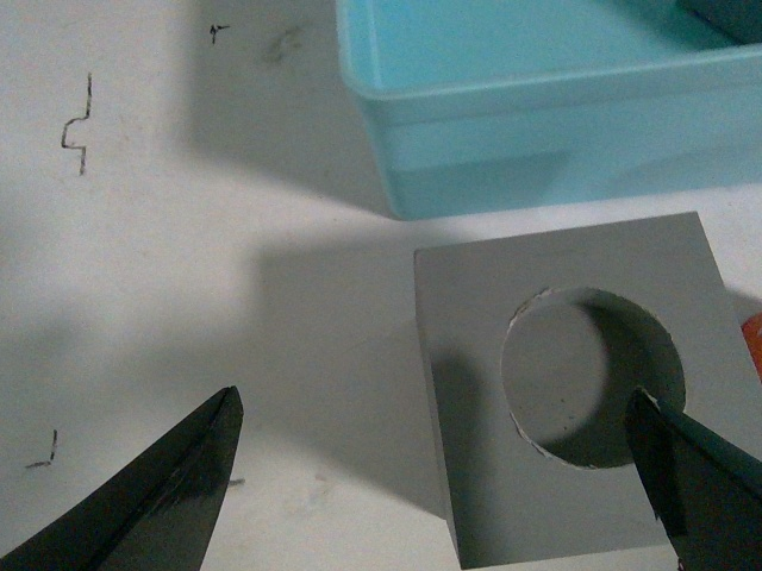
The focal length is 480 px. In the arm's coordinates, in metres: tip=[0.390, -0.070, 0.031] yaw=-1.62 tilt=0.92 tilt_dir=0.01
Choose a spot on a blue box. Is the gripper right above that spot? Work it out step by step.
Blue box: pixel (536, 107)
Spot straight below the gripper: (414, 441)
Error right in the picture ≈ 0.038 m
Error up in the picture ≈ 0.092 m
Picture right, in the arm's axes = (cos(yaw), sin(yaw)) = (cos(-1.62), sin(-1.62)) = (-0.049, -0.999)
Picture up, in the arm's axes = (-sin(yaw), cos(yaw)) = (0.999, -0.049)
Move = error right × picture right + error up × picture up = 0.038 × (-0.049, -0.999) + 0.092 × (0.999, -0.049) = (0.090, -0.042) m
Goal = tip + move = (0.390, -0.070) + (0.090, -0.042) = (0.480, -0.112) m
Length of the move = √(0.090² + (-0.042)²) = 0.099 m
Lined up (within 0.02 m)? 0.099 ≥ 0.02, so no
